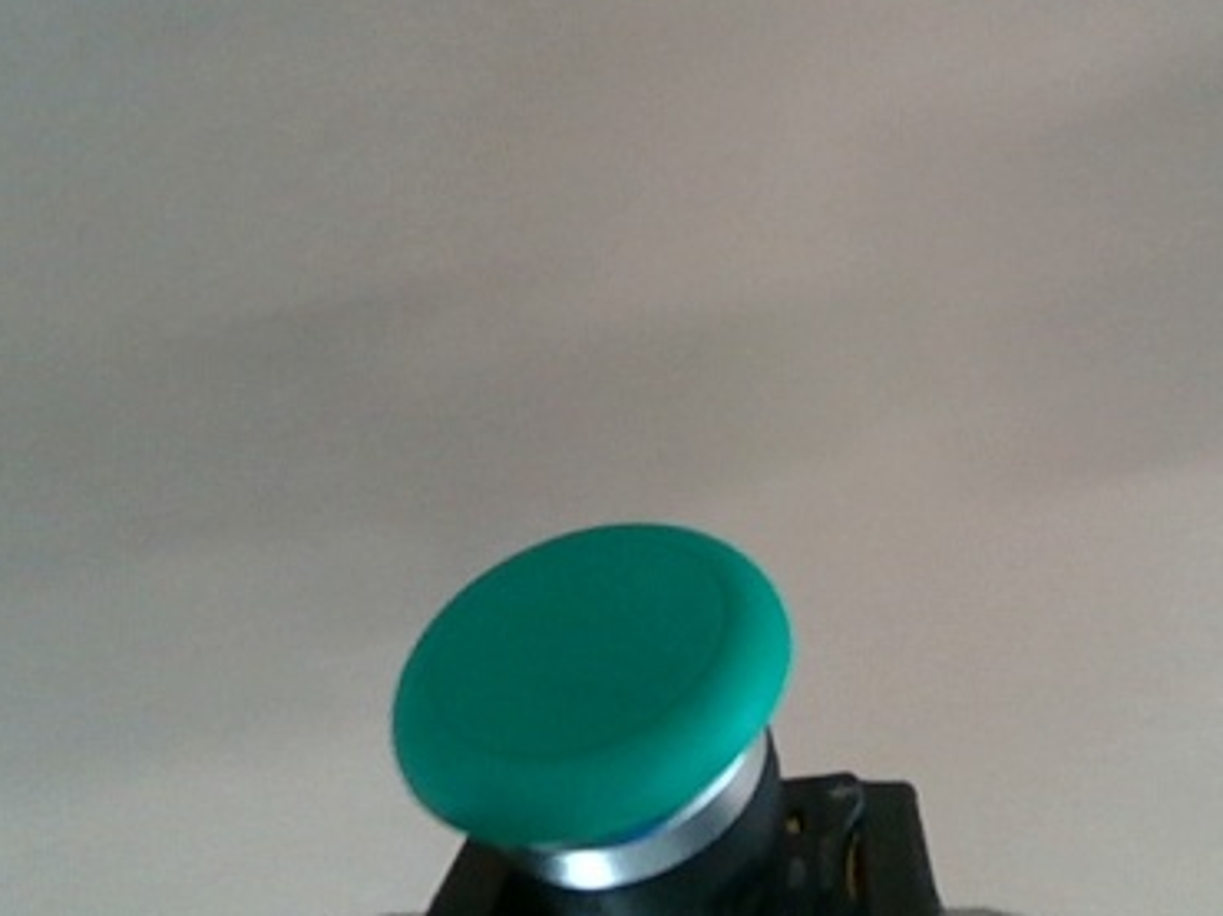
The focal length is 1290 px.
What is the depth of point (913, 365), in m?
0.253
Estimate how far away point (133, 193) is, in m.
0.225
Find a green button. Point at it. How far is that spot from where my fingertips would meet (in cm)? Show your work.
Where the fingertips would meet: pixel (703, 853), depth: about 16.4 cm
Green button: pixel (586, 686), depth: about 11.1 cm
Forward = object depth - fingertip depth = 11.1 - 16.4 = -5.3 cm
Right of the fingertips: about -0.7 cm
Down from the fingertips: about -3.5 cm
Total distance = sqrt(forward^2 + right^2 + down^2) = sqrt((-5.3)^2 + (-0.7)^2 + (-3.5)^2) = 6.4 cm
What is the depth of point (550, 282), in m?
0.238
